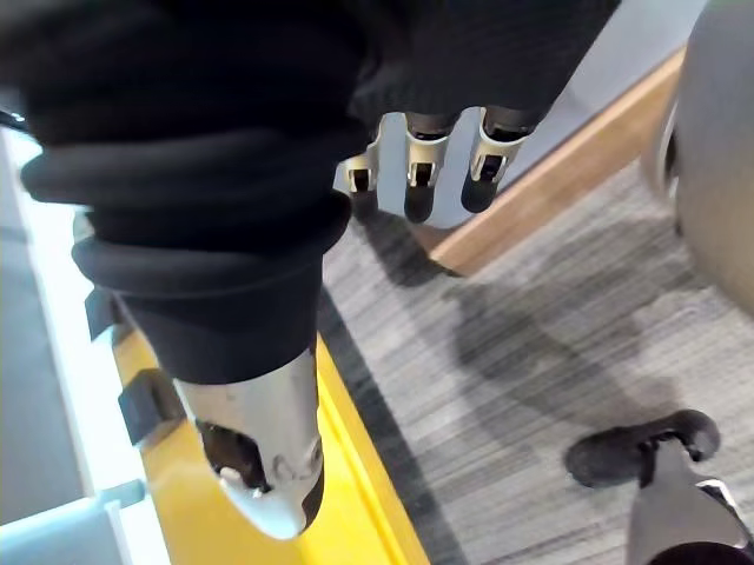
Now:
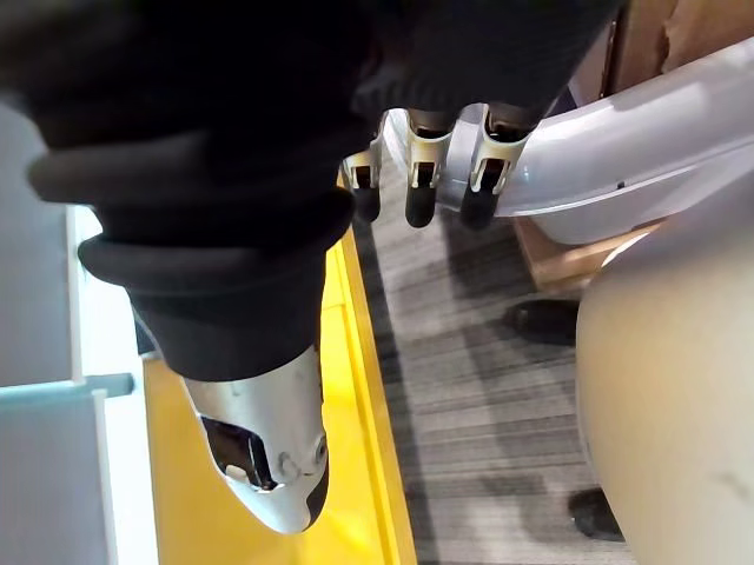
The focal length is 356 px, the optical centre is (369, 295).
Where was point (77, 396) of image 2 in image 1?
[93, 512]
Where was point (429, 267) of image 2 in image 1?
[378, 290]
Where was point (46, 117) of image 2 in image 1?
on the gripper
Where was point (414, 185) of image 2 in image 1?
on the gripper
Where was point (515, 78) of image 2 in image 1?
on the gripper
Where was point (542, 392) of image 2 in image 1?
[504, 368]
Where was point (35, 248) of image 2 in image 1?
[27, 382]
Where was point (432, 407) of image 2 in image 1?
[418, 415]
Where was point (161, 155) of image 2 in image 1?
on the gripper
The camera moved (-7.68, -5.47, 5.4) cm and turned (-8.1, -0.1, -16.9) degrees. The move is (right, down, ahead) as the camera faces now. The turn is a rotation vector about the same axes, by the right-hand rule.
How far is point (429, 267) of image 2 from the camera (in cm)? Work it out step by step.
Same point in image 1: (378, 290)
Lens distortion: small
With the camera's turn undone = (378, 290) rotated by (8.1, 0.1, 16.9) degrees = (387, 243)
Disparity in x = 387 − 429 = -42 px
Pixels from centre = 387 − 369 = 18 px
Depth = (focal length × move right − pixels from centre × move ahead) / disparity = (356 × (-7.68) − 18 × 5.4) / (-42) = (-2734.08 − 97.2) / (-42) = -2831.28 / (-42) = 67.4 cm
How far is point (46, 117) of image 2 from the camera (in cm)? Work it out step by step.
Same point in image 1: it moves with the camera, so can't triangulate
Estimated depth ≈ 4.7 cm
